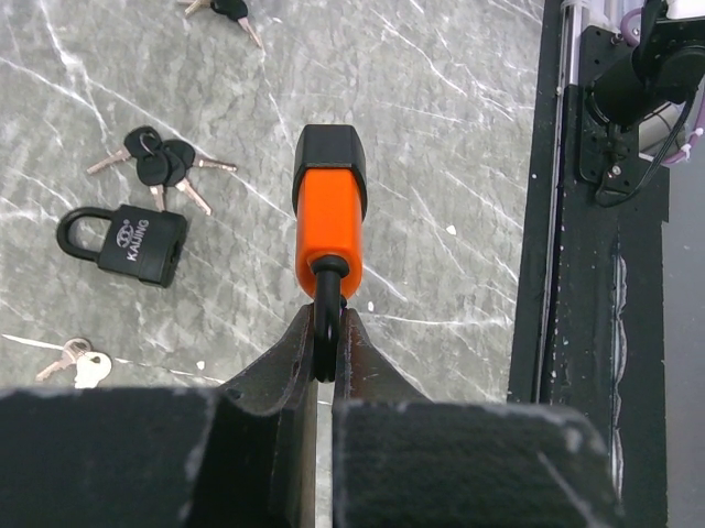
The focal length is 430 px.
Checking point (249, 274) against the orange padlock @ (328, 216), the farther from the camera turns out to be point (249, 274).
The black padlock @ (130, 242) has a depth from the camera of 312 mm.
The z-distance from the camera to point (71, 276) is 323 mm.
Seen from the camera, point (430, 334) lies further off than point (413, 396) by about 292 mm.
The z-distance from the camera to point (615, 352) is 399 mm.
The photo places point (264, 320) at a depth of 345 mm.
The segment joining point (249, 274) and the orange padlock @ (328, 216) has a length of 247 mm.
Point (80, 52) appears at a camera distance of 367 mm.
